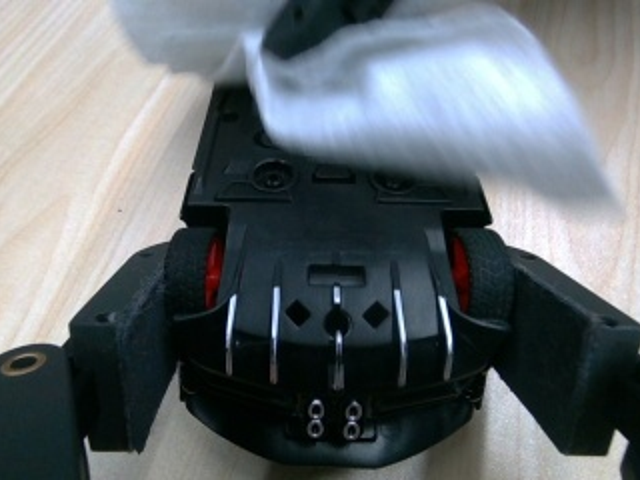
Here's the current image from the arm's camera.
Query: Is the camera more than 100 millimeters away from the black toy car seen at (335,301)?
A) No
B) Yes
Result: A)
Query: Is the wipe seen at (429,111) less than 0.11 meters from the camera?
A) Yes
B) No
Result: A)
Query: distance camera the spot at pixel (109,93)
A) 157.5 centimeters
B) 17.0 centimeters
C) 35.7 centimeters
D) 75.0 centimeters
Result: B)
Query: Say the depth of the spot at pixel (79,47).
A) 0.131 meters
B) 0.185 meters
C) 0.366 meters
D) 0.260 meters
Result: B)
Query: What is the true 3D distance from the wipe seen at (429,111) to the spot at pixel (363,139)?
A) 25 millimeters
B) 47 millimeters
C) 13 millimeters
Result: C)
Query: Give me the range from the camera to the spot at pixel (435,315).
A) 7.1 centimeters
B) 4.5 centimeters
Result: A)
